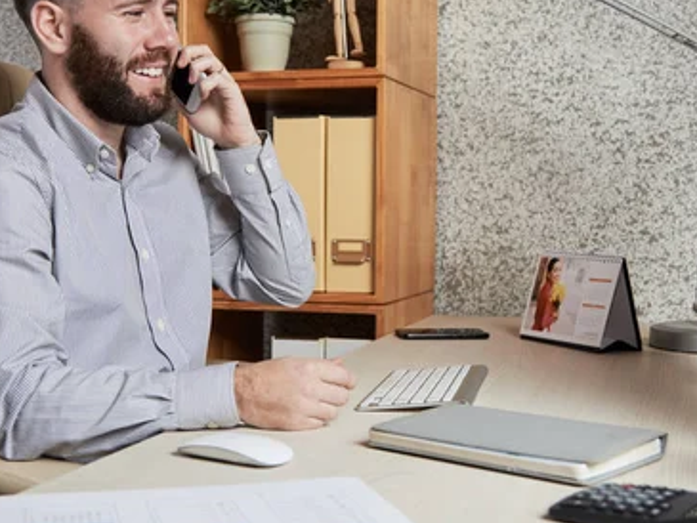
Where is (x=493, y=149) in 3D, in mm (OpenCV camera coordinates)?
(281, -216, 1905)

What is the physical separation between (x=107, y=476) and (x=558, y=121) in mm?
1264

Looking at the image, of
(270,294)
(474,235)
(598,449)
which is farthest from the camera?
(474,235)

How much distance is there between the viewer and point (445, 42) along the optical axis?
192 centimetres

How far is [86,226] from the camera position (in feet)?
4.14

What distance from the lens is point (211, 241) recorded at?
1.61 metres

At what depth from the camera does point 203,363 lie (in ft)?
4.85

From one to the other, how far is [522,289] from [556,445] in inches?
42.6

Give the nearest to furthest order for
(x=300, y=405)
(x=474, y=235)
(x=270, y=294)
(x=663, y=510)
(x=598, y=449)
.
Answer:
(x=663, y=510)
(x=598, y=449)
(x=300, y=405)
(x=270, y=294)
(x=474, y=235)

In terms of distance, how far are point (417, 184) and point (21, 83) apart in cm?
73

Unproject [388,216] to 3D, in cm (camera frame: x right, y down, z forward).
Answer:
(7, -8, 170)

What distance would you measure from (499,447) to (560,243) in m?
1.09

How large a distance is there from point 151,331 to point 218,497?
23.4 inches

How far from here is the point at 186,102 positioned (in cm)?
148

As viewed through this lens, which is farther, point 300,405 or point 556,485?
point 300,405

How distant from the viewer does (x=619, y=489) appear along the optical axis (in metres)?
0.73

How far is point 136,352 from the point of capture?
4.32ft

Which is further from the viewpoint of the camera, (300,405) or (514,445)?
(300,405)

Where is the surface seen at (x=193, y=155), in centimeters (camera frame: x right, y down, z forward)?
(-25, -17, 158)

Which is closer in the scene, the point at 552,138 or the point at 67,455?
the point at 67,455

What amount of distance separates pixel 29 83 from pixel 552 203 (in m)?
0.96

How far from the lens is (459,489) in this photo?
0.79m

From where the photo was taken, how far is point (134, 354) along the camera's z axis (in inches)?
51.8
